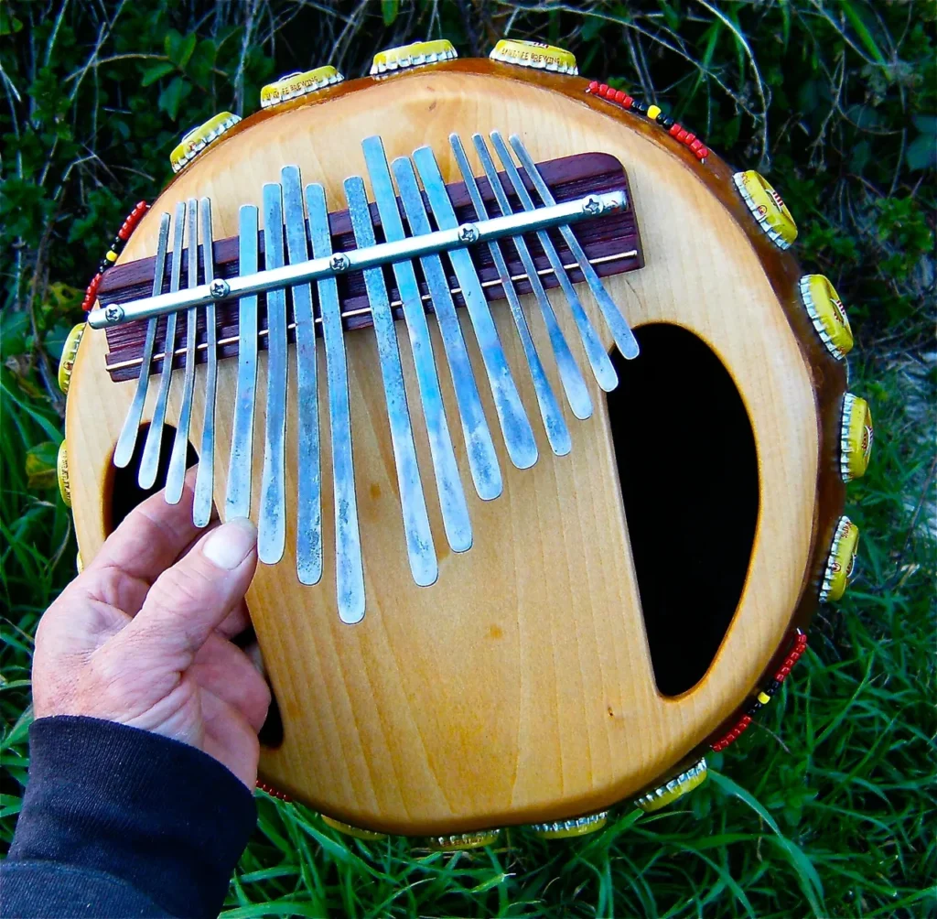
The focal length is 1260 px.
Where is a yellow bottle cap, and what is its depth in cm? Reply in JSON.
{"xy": [413, 55], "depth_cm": 47.6}
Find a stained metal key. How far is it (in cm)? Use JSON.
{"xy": [339, 421], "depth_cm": 44.0}
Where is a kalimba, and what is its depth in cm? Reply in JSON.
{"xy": [481, 434], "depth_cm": 43.1}
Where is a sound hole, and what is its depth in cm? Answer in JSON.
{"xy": [684, 496], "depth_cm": 48.9}
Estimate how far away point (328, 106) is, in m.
0.473
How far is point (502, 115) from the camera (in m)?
0.460
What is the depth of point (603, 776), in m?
0.468
